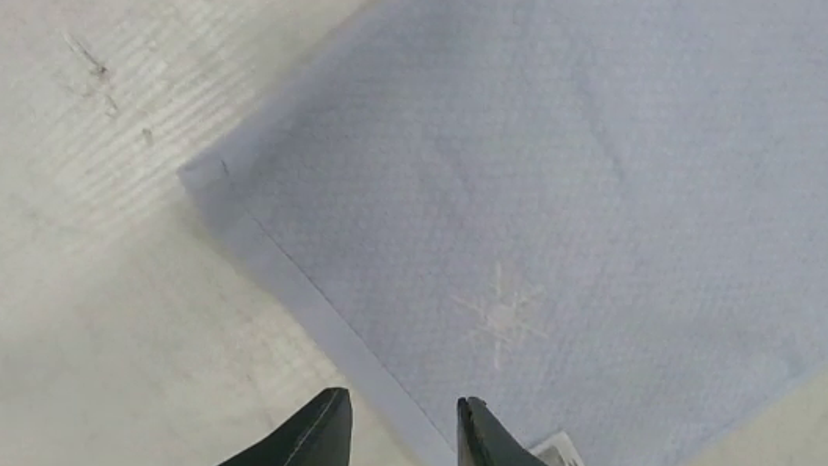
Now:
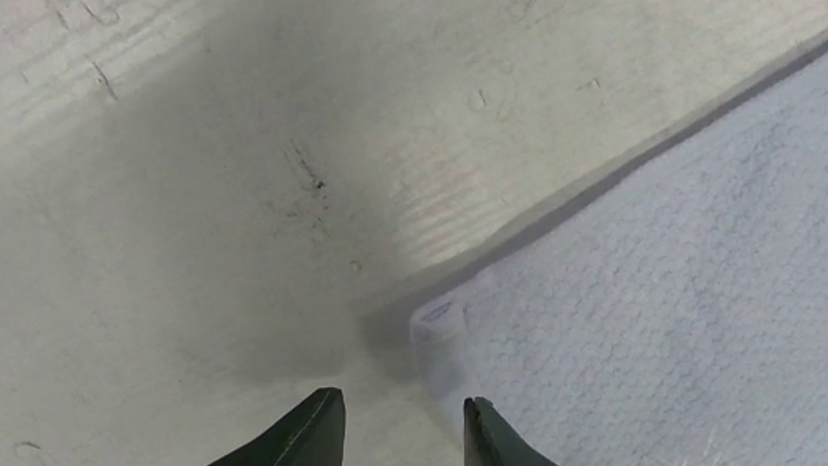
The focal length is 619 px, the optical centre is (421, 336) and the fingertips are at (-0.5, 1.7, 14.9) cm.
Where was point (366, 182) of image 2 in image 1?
[137, 64]
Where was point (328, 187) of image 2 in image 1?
[109, 71]
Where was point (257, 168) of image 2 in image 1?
[50, 58]
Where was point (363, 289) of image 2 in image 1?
[158, 154]
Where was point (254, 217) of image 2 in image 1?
[59, 98]
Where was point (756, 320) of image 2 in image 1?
[500, 161]
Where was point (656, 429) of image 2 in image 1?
[443, 270]
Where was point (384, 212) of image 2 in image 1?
[158, 87]
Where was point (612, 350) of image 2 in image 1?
[374, 196]
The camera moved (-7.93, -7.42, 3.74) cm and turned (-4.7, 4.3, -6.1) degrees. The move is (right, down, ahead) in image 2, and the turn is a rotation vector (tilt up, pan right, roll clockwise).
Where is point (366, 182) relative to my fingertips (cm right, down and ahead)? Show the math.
Match in image 1: (137, 64)
Lens distortion: small
Without the rotation = (137, 64) rotated by (4.7, -4.3, 6.1) degrees = (101, -45)
Parallax in x = 101 - 366 = -265 px
Pixels from centre = 101 - 421 = -320 px
Depth = (focal length · move right - pixels from centre · move ahead) / parallax = (619 · (-7.93) - (-320) · 3.74) / (-265) = (-4908.67 - (-1196.8)) / (-265) = -3711.87 / (-265) = 14.0 cm
Right of the camera = (x - centre x) · depth / focal length = (366 - 421) · 14.0 / 619 = -1.2 cm
Down from the camera = (y - centre y) · depth / focal length = (182 - 336) · 14.0 / 619 = -3.5 cm
Offset = (right, down, depth) - fingertips = (-1.2, -3.5, 14.0) - (-0.5, 1.7, 14.9) = (-0.7, -5.2, -0.9) cm
Would closing now pinch that exact spot? no
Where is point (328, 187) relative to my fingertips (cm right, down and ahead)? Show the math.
Match in image 1: (109, 71)
Lens distortion: small
Without the rotation = (109, 71) rotated by (4.7, -4.3, 6.1) degrees = (69, -42)
Parallax in x = 69 - 328 = -259 px
Pixels from centre = 69 - 421 = -352 px
Depth = (focal length · move right - pixels from centre · move ahead) / parallax = (619 · (-7.93) - (-352) · 3.74) / (-259) = (-4908.67 - (-1316.48)) / (-259) = -3592.19 / (-259) = 13.9 cm
Right of the camera = (x - centre x) · depth / focal length = (328 - 421) · 13.9 / 619 = -2.1 cm
Down from the camera = (y - centre y) · depth / focal length = (187 - 336) · 13.9 / 619 = -3.3 cm
Offset = (right, down, depth) - fingertips = (-2.1, -3.3, 13.9) - (-0.5, 1.7, 14.9) = (-1.6, -5.0, -1.0) cm
Would closing now pinch that exact spot? no
